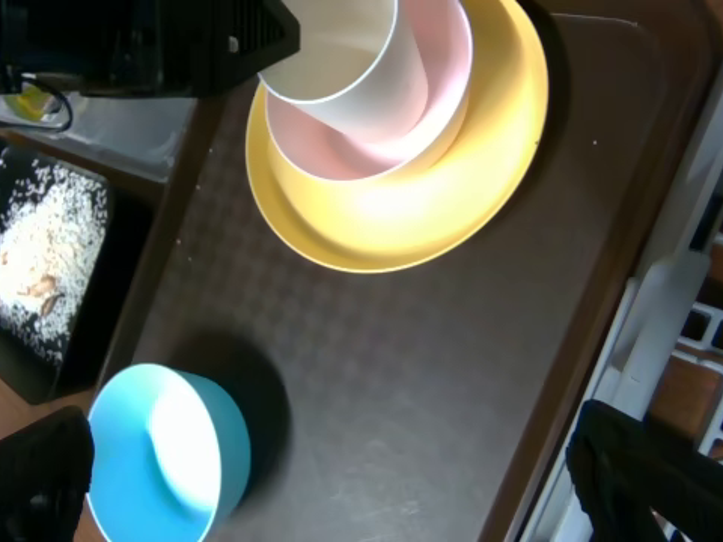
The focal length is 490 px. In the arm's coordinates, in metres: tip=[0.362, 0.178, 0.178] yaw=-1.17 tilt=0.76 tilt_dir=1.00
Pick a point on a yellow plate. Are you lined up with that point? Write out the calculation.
Yellow plate: at (368, 226)
Going straight down, the gripper lands at: (490, 391)
Gap right in the picture ≈ -0.067 m
Gap up in the picture ≈ 0.096 m
Picture right, in the arm's axes = (cos(yaw), sin(yaw)) = (cos(-1.17), sin(-1.17)) = (0.390, -0.921)
Picture up, in the arm's axes = (-sin(yaw), cos(yaw)) = (0.921, 0.390)
Move = gap right · picture right + gap up · picture up = -0.067 · (0.390, -0.921) + 0.096 · (0.921, 0.390) = (0.062, 0.099) m
Target = tip + move = (0.362, 0.178) + (0.062, 0.099) = (0.424, 0.277) m
Length of the move = √(0.062² + 0.099²) = 0.117 m
Lined up (within 0.02 m)? 0.117 ≥ 0.02, so no
